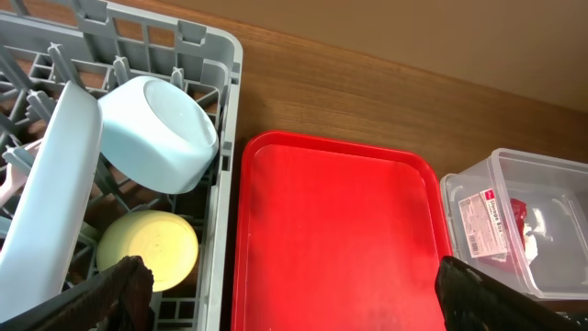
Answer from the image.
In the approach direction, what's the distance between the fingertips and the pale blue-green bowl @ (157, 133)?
154mm
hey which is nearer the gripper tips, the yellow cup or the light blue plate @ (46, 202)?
the light blue plate
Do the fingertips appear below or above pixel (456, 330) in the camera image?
above
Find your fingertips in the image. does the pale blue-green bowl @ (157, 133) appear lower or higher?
higher
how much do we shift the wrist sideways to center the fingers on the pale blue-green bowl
left by 109mm
